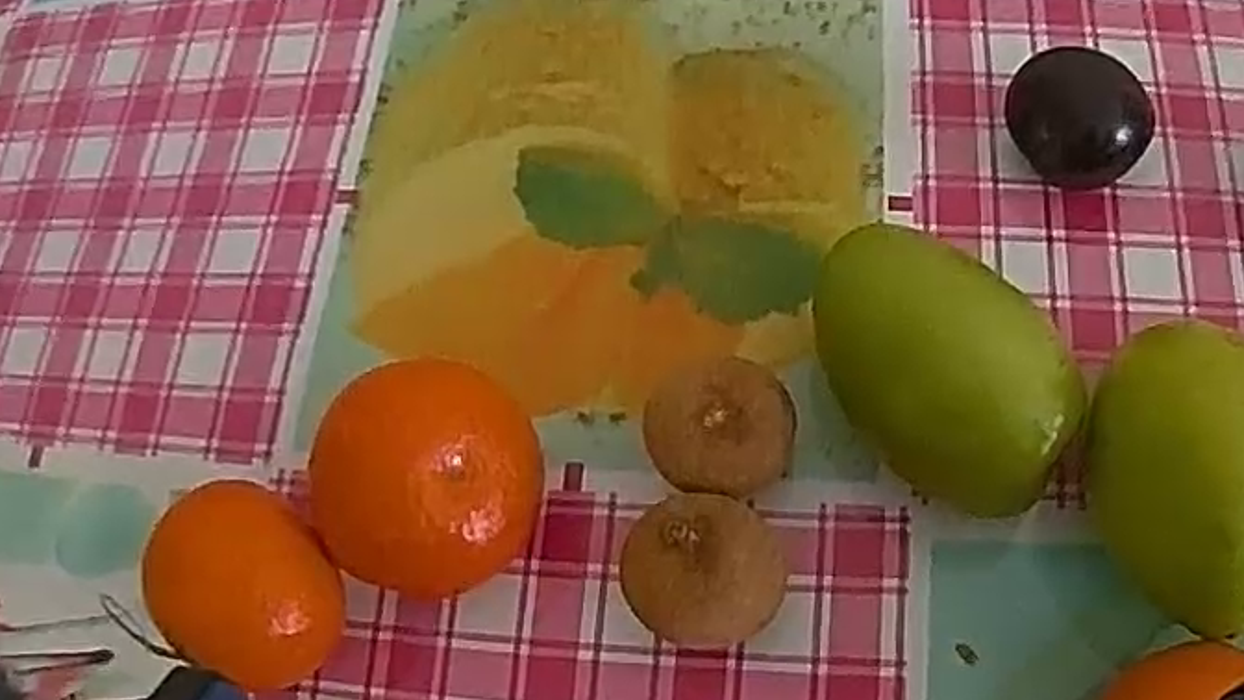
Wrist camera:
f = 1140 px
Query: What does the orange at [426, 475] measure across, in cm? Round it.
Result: 4 cm.
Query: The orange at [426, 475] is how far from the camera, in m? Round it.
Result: 0.17 m.
